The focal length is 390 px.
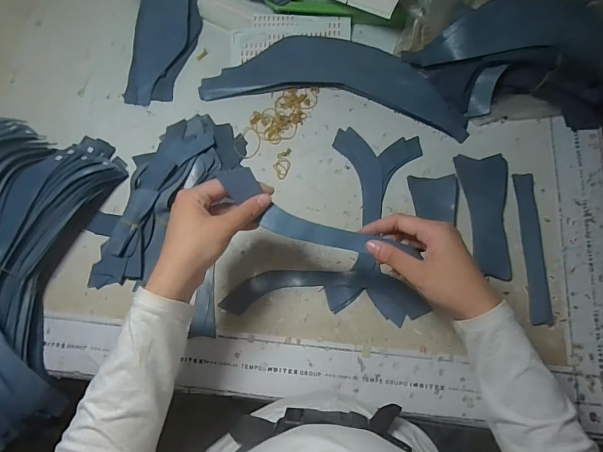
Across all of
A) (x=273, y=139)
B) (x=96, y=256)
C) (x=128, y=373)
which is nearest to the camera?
(x=128, y=373)

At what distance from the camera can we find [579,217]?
50.4 cm

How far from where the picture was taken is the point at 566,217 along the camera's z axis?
505 millimetres

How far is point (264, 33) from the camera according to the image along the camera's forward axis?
583 millimetres

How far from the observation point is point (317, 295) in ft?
1.584

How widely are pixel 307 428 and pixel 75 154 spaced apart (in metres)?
0.402

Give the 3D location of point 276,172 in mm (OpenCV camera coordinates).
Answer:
(-34, -73, 533)

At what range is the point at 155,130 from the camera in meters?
0.557

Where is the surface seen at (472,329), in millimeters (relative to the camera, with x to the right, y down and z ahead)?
(144, 87, 331)

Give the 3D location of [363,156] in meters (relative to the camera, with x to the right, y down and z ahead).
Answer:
(0.085, -0.096, 0.541)

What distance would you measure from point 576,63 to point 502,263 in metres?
0.295

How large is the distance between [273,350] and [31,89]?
0.517 metres

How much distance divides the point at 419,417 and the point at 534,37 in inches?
19.86

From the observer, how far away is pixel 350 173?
535 millimetres

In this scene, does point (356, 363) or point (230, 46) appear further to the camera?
point (230, 46)

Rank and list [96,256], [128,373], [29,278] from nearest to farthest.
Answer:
1. [128,373]
2. [29,278]
3. [96,256]

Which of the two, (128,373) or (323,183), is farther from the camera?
(323,183)

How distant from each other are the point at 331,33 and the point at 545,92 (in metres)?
0.311

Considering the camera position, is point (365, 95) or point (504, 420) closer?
point (504, 420)

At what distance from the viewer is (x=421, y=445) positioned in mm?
376

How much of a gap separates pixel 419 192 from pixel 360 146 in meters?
0.102

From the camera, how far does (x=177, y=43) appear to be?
58.6cm

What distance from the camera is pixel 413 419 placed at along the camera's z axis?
444 millimetres
